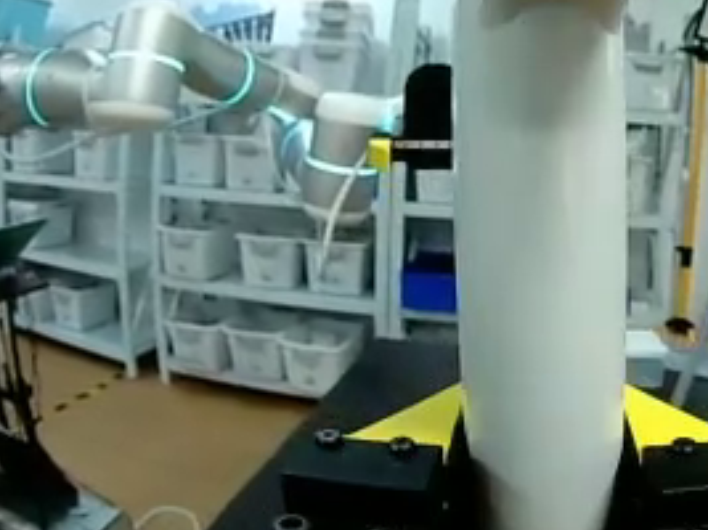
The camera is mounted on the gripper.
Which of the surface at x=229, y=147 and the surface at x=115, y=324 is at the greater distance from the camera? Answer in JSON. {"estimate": "surface at x=115, y=324"}
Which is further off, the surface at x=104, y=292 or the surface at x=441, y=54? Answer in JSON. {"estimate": "surface at x=104, y=292"}
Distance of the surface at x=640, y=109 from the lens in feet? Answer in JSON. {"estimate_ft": 6.3}
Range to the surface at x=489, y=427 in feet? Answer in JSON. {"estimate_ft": 0.3}
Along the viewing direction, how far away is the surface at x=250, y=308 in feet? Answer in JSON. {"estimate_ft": 9.4}
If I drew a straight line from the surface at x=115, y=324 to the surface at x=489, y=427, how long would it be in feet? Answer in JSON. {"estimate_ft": 11.2}
